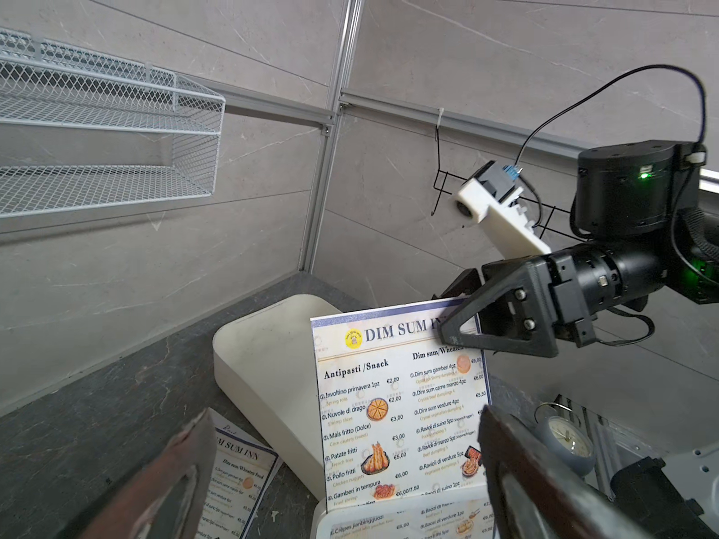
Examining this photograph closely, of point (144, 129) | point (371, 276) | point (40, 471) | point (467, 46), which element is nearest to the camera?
point (144, 129)

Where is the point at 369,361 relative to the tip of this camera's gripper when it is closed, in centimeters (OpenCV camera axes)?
(1.1, 1.6, 12.6)

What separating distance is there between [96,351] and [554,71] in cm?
94.6

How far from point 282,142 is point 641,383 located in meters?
0.903

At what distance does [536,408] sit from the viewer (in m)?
0.622

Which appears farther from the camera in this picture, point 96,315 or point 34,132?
point 96,315

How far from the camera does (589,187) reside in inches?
9.82

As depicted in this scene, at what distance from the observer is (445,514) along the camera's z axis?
0.767 feet

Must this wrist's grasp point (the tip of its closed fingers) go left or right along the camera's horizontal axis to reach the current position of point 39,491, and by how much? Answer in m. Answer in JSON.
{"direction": "left", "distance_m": 0.353}

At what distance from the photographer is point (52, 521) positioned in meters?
0.314

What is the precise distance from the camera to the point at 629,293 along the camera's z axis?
0.843ft

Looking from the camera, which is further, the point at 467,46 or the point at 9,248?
the point at 467,46

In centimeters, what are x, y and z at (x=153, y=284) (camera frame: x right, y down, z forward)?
(-37.2, 2.4, 52.8)

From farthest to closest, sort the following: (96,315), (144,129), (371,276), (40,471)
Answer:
(371,276) > (96,315) > (40,471) > (144,129)

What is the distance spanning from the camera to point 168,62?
0.417 m

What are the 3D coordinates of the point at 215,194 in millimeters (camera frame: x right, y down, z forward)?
(-283, -139, 577)

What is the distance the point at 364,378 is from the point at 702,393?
2.528 ft

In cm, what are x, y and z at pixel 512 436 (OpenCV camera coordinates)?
(3.9, 4.0, 8.0)

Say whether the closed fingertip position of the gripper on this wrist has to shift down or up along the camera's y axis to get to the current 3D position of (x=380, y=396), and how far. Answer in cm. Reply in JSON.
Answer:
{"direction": "down", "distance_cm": 3.9}

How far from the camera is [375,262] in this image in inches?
34.04

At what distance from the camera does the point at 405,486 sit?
22.5 centimetres

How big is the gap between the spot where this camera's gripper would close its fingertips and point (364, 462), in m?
0.145

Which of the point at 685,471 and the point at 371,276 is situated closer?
the point at 685,471

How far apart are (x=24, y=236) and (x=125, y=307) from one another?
0.174m

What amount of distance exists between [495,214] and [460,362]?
11.5cm

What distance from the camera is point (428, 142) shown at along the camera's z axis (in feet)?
2.361

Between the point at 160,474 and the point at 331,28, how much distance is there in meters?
0.834
